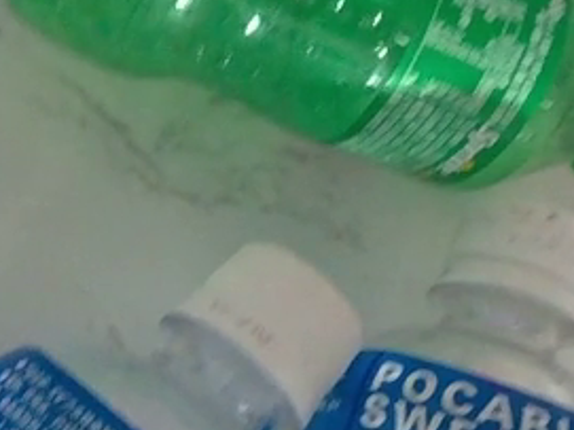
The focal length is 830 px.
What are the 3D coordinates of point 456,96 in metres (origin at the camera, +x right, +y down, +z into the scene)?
(0.032, -0.022, 0.156)

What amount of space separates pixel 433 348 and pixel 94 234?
0.240 feet

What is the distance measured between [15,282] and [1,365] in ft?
0.144

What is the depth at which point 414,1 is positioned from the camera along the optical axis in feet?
0.478

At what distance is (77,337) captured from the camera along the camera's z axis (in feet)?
0.556

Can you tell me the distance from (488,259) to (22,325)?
0.095 meters

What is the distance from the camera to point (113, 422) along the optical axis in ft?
0.381

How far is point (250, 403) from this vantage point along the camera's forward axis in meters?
0.144

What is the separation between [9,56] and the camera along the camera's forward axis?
17.2 centimetres

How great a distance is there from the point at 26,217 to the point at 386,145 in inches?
2.93

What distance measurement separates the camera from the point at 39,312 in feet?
0.548

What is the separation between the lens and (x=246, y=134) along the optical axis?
19.3 cm

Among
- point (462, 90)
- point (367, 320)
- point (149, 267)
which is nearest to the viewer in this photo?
point (462, 90)

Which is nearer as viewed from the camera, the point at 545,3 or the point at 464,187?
the point at 545,3

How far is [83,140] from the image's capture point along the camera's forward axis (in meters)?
0.176

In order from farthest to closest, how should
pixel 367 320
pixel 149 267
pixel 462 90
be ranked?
pixel 367 320 > pixel 149 267 > pixel 462 90

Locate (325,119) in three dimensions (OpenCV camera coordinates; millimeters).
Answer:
(7, -18, 159)

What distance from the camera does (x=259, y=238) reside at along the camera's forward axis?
0.191 meters

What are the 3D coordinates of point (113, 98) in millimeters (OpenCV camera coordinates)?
(-38, -25, 180)

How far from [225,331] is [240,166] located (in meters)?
0.057

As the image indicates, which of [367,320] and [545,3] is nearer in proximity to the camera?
[545,3]

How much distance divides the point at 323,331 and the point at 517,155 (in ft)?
0.189
